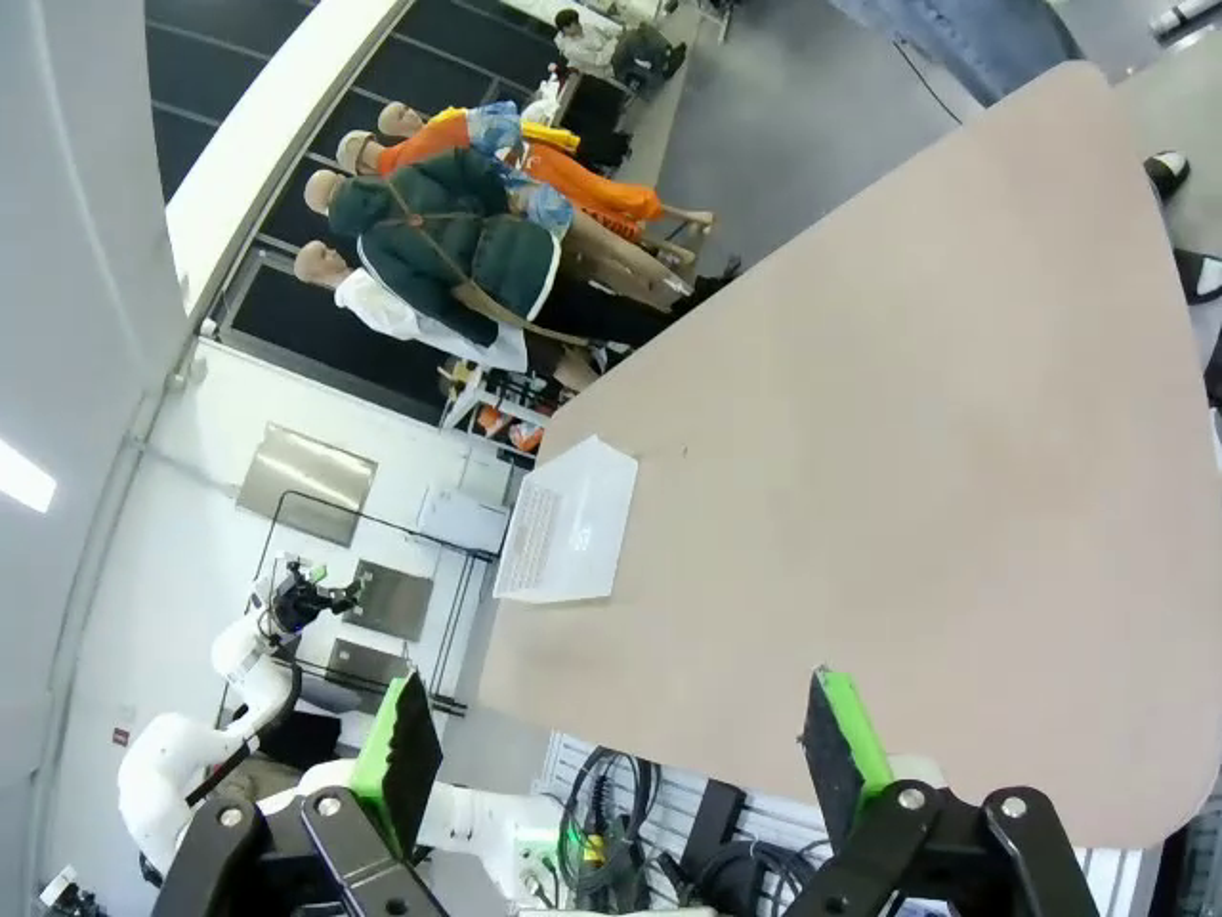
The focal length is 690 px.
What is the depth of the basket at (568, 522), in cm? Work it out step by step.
True size ≈ 24.6 cm
Opposite edges: (549, 604), (586, 438)
Size in the image = √((586 - 549)² + (604 - 438)²) = 170 px
Distance = focal length · true size / size in the image = 690 · 24.6 / 170 = 99.8 cm
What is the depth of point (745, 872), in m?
0.663
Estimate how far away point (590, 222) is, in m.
2.626
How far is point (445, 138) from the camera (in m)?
2.256
